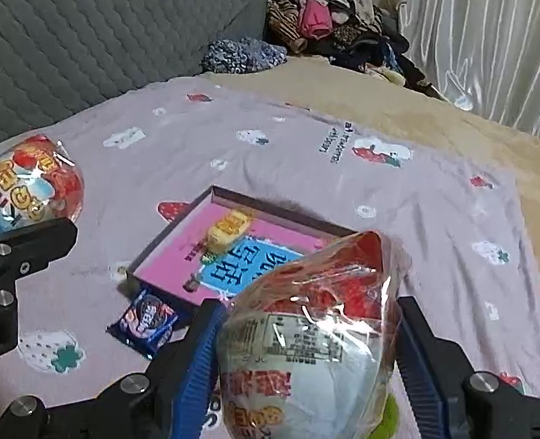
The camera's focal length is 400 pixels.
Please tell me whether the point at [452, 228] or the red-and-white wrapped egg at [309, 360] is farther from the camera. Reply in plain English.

Probably the point at [452, 228].

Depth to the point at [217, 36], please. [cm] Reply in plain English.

I'd say 138.7 cm.

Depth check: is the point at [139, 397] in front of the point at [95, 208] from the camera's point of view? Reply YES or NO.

YES

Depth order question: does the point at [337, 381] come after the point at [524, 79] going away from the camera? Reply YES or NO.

NO

